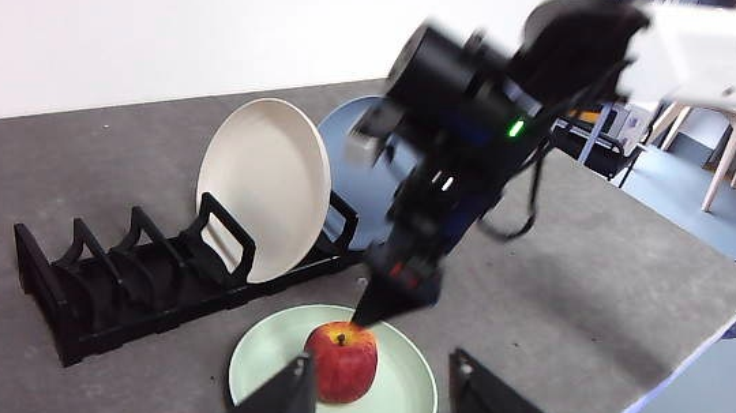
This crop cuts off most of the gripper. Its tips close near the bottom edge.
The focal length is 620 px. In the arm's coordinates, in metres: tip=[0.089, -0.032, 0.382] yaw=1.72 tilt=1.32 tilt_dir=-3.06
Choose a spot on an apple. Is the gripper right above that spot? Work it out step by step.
Apple: pixel (345, 359)
Where the gripper would land: below the picture
Gap right in the picture ≈ 0.039 m
Gap up in the picture ≈ 0.315 m
Picture right, in the arm's axes = (cos(yaw), sin(yaw)) = (cos(1.72), sin(1.72)) = (-0.149, 0.989)
Picture up, in the arm's axes = (-sin(yaw), cos(yaw)) = (-0.989, -0.149)
Move = gap right · picture right + gap up · picture up = 0.039 · (-0.149, 0.989) + 0.315 · (-0.989, -0.149) = (-0.317, -0.008) m
Goal = tip + move = (0.089, -0.032) + (-0.317, -0.008) = (-0.228, -0.040) m
Distance to move = √((-0.317)² + (-0.008)²) = 0.317 m
Lined up (within 0.02 m)? 0.317 ≥ 0.02, so no
